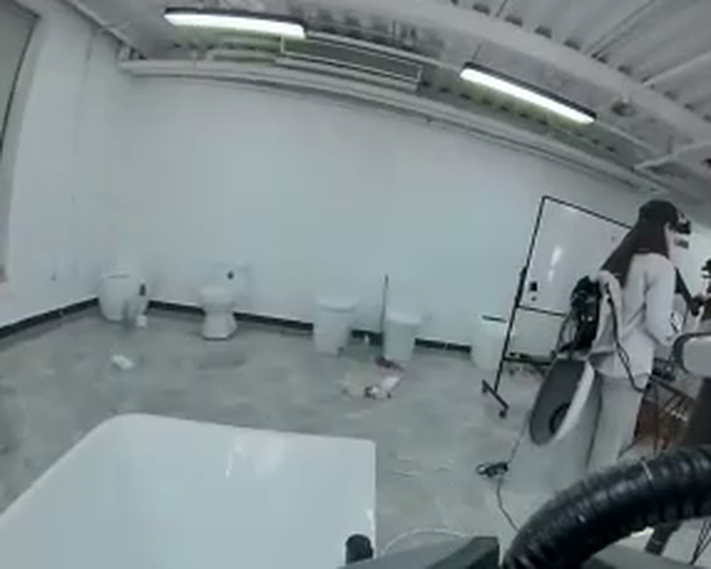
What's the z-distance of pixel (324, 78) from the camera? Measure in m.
The camera is separated from pixel (324, 78) by 3.66 m.
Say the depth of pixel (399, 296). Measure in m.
Pixel (399, 296) lies at roughly 4.22 m from the camera.
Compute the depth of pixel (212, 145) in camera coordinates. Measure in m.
The camera depth at pixel (212, 145) is 4.14 m.
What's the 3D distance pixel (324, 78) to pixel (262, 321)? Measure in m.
The distance from pixel (324, 78) to pixel (262, 321) is 2.52 m.
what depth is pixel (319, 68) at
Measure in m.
From where the picture was taken, pixel (319, 68) is about 3.57 m away.
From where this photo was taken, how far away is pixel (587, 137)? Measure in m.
In camera coordinates, pixel (587, 137) has a depth of 3.72 m.
